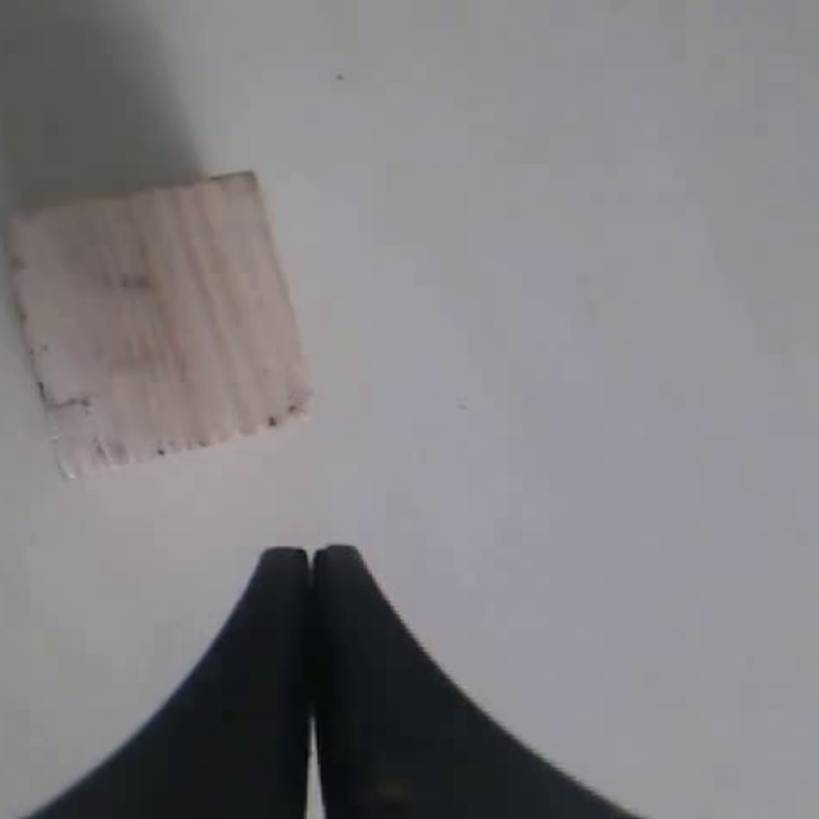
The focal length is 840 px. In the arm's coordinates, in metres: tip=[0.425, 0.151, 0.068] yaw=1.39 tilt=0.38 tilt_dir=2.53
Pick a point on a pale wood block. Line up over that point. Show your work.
Pale wood block: at (154, 294)
Where the gripper would land: (243, 510)
Error right in the picture ≈ -0.022 m
Error up in the picture ≈ 0.048 m
Picture right, in the arm's axes = (cos(yaw), sin(yaw)) = (cos(1.39), sin(1.39)) = (0.180, 0.984)
Picture up, in the arm's axes = (-sin(yaw), cos(yaw)) = (-0.984, 0.180)
Move = error right × picture right + error up × picture up = -0.022 × (0.180, 0.984) + 0.048 × (-0.984, 0.180) = (-0.051, -0.013) m
New position = tip + move = (0.425, 0.151) + (-0.051, -0.013) = (0.374, 0.138) m
Length of the move = √((-0.051)² + (-0.013)²) = 0.053 m
Already lined up (within 0.02 m)? 0.053 ≥ 0.02, so no
